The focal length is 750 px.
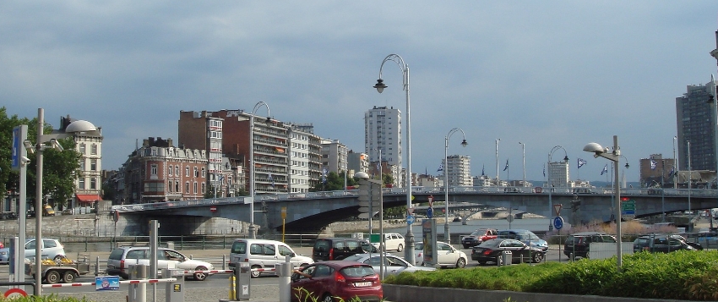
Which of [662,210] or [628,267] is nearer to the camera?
[628,267]

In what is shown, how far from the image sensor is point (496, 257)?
125ft

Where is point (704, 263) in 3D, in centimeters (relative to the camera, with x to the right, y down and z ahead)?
(705, 229, 1549)

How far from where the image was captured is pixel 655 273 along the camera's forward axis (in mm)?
15686

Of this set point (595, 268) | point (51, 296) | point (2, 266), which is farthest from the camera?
point (2, 266)

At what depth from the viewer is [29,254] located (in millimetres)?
33687

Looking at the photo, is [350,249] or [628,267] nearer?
[628,267]

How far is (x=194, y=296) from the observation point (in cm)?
2404

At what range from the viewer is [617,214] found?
58.0 ft

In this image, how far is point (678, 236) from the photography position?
130 ft

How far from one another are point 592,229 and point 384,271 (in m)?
52.8

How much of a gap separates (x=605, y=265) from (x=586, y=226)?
211 ft

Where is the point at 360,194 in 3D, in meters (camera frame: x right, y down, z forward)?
(0.04, 1.30, 22.26)

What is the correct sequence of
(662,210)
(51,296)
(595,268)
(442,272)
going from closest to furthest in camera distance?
(51,296) < (595,268) < (442,272) < (662,210)

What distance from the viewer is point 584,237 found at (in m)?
39.4

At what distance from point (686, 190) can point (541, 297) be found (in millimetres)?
70075

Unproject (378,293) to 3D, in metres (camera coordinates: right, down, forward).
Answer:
(0.49, 3.66, 19.27)

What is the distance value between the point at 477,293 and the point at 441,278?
1863 mm

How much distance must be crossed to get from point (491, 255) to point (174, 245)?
21156mm

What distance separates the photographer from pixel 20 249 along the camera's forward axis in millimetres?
15519

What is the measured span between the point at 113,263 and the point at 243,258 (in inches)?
227

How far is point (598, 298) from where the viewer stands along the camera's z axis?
16.2m
